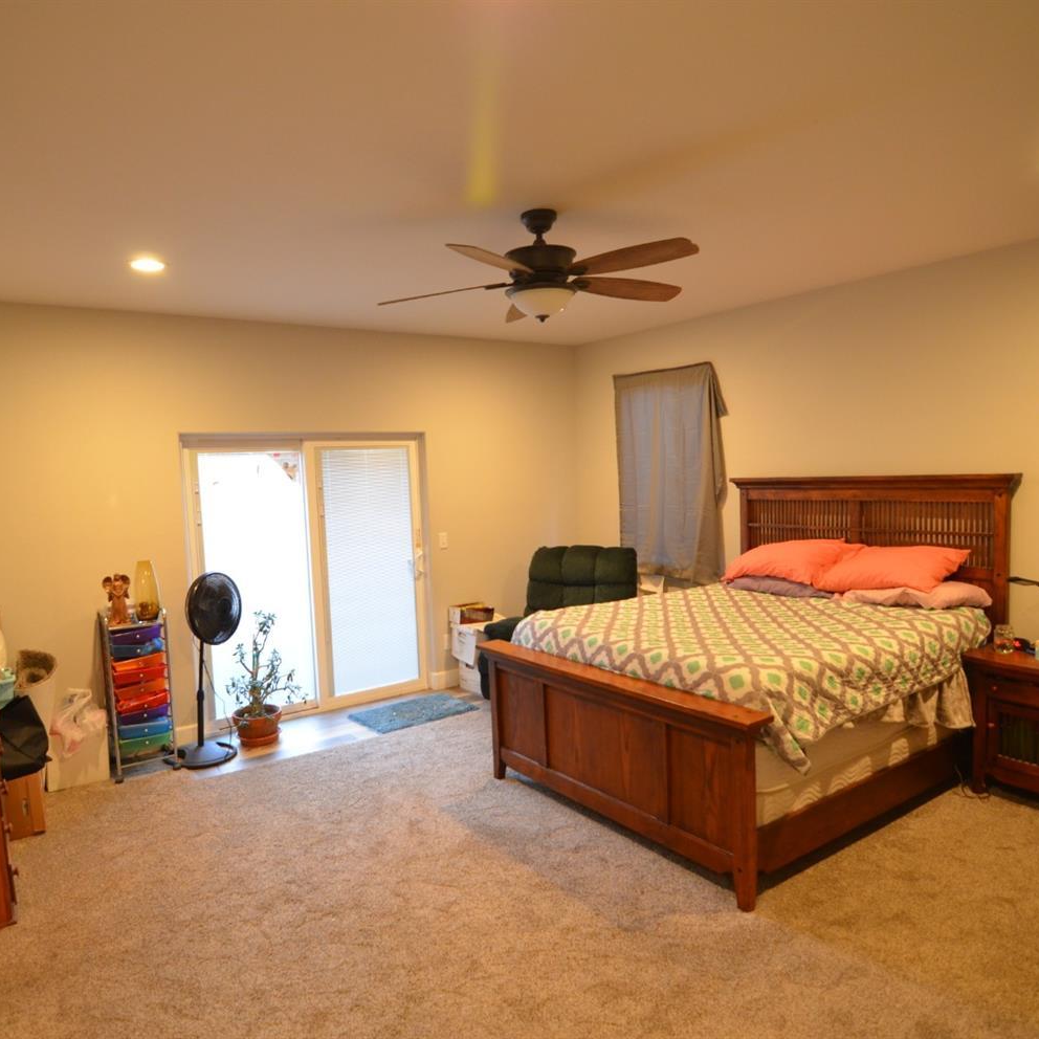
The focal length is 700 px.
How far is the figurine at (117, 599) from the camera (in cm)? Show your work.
Edge pixels: (115, 573), (120, 624)
Real size ~ 30.3 cm
Size in pixels = sqrt((120 - 115)**2 + (624 - 573)**2) = 51 px
Depth = focal length * real size / size in pixels = 700 * 30.3 / 51 = 415.9 cm
